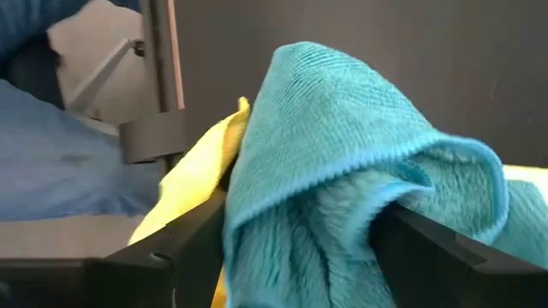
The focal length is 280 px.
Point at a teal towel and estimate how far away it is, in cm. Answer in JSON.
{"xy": [343, 171], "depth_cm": 8.1}
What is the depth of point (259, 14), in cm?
16.0
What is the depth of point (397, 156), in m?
0.08
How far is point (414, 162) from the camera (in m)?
0.09
